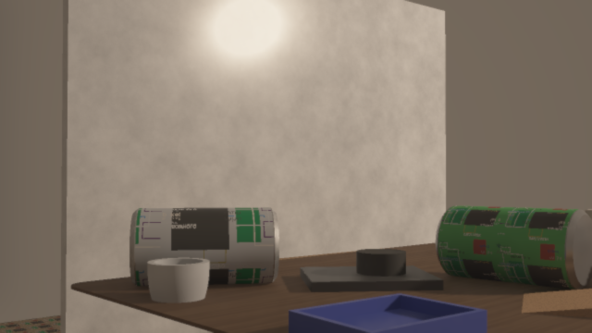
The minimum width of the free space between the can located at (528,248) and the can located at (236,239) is 0.15m.
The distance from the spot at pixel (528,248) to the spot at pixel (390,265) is 0.11m.
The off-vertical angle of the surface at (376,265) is 0 degrees.
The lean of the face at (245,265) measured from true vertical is 25 degrees.
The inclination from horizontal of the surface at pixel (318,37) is 90 degrees.
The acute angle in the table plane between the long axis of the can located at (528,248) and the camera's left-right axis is 42 degrees.
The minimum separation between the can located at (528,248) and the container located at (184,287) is 0.21m.
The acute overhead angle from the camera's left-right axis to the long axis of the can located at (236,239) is 9 degrees.
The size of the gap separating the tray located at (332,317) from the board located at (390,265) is 0.08m.
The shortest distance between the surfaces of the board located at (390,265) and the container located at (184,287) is 0.08m.
